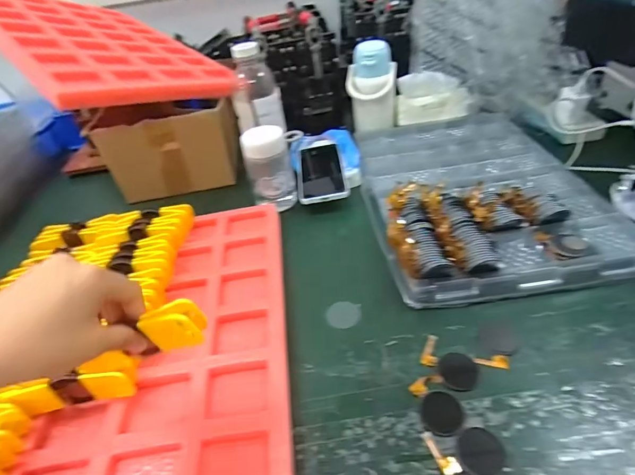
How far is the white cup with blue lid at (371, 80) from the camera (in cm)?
75.3
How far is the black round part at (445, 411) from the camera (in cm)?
36.0
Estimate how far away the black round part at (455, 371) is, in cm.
38.8
